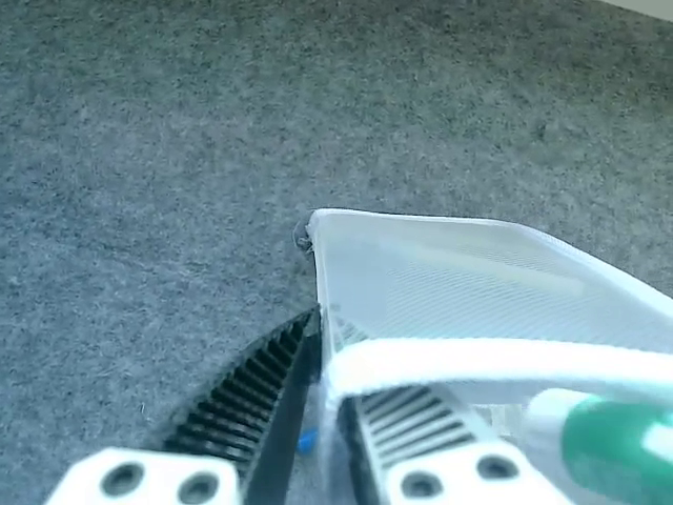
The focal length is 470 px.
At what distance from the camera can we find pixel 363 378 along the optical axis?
9.7 cm

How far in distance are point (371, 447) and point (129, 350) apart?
0.199 metres

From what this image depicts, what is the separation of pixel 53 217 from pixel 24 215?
1.5 cm

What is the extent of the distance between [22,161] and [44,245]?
5.4cm

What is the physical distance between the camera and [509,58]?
344 mm

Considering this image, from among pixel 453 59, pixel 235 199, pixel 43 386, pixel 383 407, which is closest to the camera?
pixel 383 407

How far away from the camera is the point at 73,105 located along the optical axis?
28.7 centimetres

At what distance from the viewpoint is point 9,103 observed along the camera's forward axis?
28.2 cm

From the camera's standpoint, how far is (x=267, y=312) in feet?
0.864

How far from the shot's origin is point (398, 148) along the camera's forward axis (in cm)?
30.8

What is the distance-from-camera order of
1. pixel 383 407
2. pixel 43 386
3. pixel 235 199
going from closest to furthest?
1. pixel 383 407
2. pixel 43 386
3. pixel 235 199

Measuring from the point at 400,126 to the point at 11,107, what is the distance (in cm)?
23.6

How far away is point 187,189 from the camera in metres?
0.280

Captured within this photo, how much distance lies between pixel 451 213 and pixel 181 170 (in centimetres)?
16.6

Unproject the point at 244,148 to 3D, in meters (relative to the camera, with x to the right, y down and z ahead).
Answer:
(-0.057, -0.062, 0.294)

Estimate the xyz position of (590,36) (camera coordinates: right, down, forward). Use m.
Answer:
(0.192, -0.161, 0.362)

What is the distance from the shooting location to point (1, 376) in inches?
9.26

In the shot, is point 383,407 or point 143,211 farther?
point 143,211

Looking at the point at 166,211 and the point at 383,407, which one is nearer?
the point at 383,407

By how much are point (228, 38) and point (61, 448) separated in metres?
0.259

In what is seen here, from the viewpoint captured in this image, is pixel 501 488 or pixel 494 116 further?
pixel 494 116

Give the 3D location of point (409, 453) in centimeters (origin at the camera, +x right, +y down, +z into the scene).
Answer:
(1.3, 3.6, 8.3)

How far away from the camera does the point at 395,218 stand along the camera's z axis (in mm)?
289
